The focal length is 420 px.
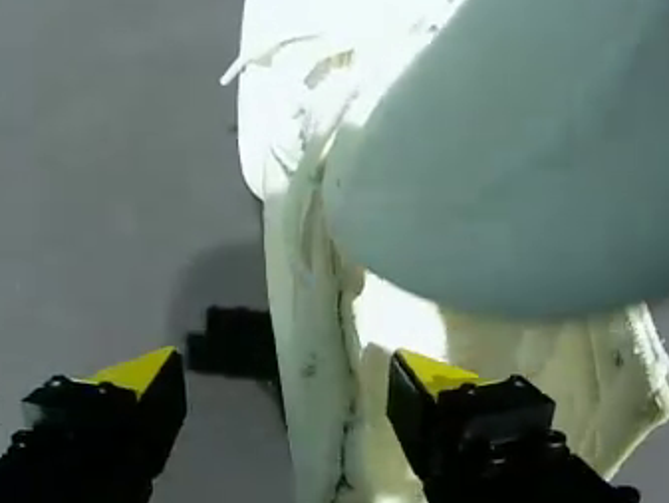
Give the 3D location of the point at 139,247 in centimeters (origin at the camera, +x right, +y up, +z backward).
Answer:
(-8.3, 0.0, -16.7)

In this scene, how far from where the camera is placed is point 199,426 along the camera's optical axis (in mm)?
166

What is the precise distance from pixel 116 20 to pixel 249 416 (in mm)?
201

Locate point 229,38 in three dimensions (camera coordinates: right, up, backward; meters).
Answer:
(-0.048, 0.097, -0.171)

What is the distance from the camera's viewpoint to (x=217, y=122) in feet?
0.556

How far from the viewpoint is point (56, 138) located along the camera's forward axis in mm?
167

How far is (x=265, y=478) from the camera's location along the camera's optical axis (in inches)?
6.53

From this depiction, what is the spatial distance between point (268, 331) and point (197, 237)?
48mm

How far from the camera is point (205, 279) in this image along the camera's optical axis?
0.168 metres

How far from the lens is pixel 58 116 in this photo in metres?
0.168

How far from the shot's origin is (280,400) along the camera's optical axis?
167mm

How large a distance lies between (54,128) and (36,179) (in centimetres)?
2.7

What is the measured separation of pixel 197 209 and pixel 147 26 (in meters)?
0.098

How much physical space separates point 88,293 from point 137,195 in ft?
0.166

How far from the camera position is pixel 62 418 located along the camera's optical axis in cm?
6.3

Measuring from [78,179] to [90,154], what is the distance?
1.3 cm

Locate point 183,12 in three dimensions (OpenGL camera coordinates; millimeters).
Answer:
(-73, 114, -170)

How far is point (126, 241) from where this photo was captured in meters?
0.167
